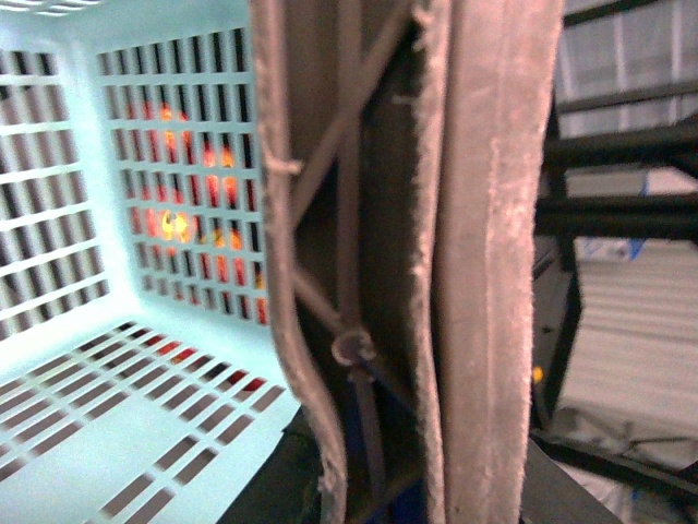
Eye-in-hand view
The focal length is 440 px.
The point at (x=194, y=439) and the point at (x=77, y=235): which is further from the camera?
A) the point at (x=194, y=439) B) the point at (x=77, y=235)
B) the point at (x=77, y=235)
Let me know the depth of the point at (x=199, y=191).
A) 159 mm B) 46 mm C) 297 mm D) 85 mm
C) 297 mm
From this vantage point, how far off is the point at (x=77, y=72)?
A) 275 mm B) 59 mm C) 128 mm
A) 275 mm
What's the camera depth reading for the point at (x=252, y=383)?
A) 511 mm B) 282 mm
B) 282 mm
How far is the point at (x=193, y=171) from me, looking through this camera?
A) 292 mm B) 1188 mm C) 2396 mm D) 589 mm
A) 292 mm
Camera-to-point at (x=247, y=238) range?
A) 438 mm B) 203 mm C) 298 mm
C) 298 mm
